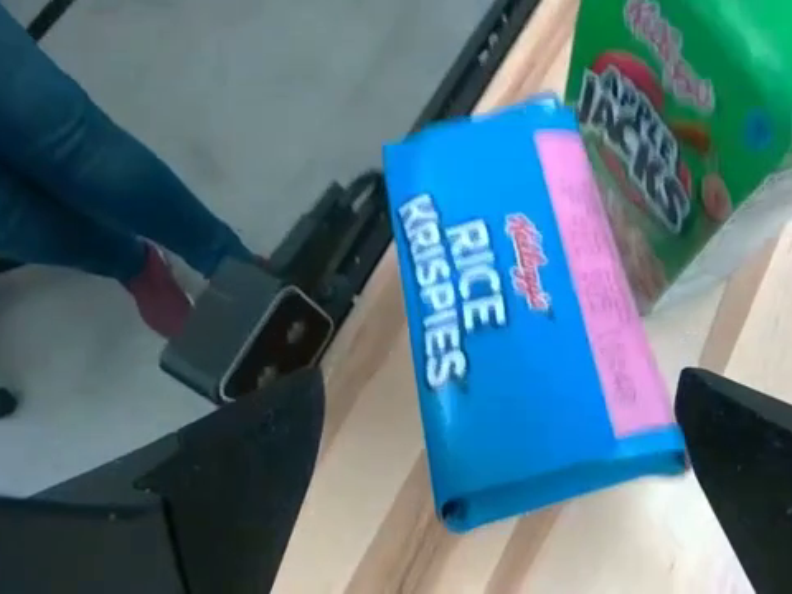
<question>How far past the fingertips, in the pointing direction, is the green cereal box at <730, 134>? Use a full sentence.</question>
<answer>To be level with the green cereal box at <730, 134>, the gripper must still advance 2.3 centimeters.</answer>
<question>Determine the left-right offset of the green cereal box at <730, 134> from the fingertips. Use a full sentence.</question>
<answer>Taken left-right from the claw, the green cereal box at <730, 134> is located 4.9 centimeters to the right.</answer>
<question>please estimate depth for the blue cereal box at <530, 314>
Use a full sentence.</question>
<answer>From where the picture was taken, the blue cereal box at <530, 314> is about 8.6 centimeters away.</answer>
